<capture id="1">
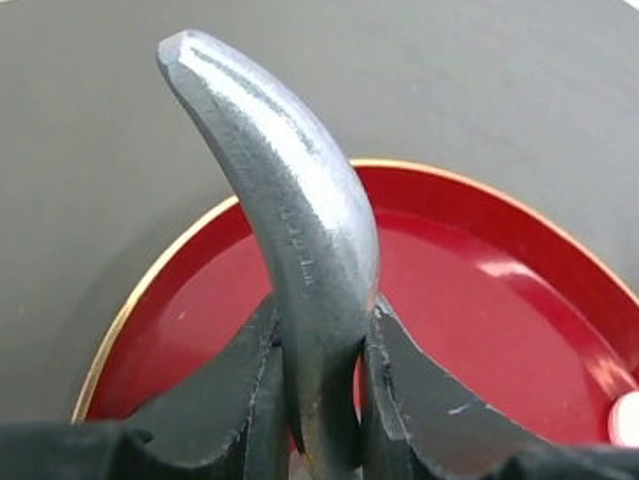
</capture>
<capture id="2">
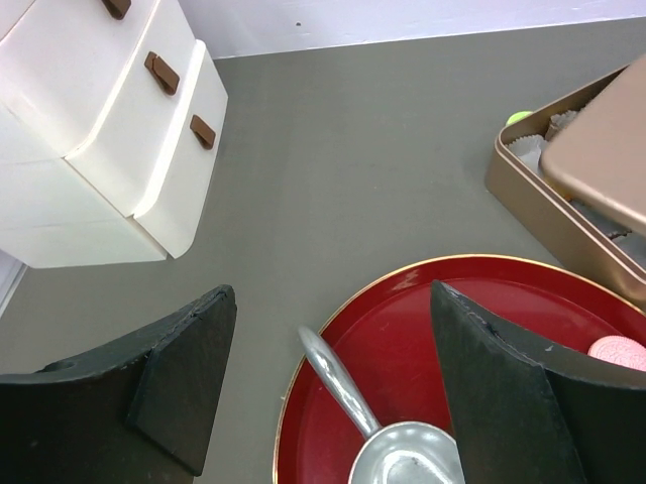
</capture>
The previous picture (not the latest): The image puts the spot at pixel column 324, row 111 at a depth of 33.7 cm.
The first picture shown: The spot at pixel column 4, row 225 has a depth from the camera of 23.2 cm.
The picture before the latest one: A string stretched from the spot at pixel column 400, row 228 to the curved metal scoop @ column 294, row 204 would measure 22.7 cm.
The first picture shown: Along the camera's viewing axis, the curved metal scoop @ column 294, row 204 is 9.2 cm out.
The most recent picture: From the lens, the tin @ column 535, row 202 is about 33.4 cm away.
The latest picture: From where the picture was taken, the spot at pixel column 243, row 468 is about 29.6 cm away.
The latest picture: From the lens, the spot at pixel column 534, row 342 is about 9.3 cm away.
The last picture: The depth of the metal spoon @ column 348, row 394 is 27.1 cm.
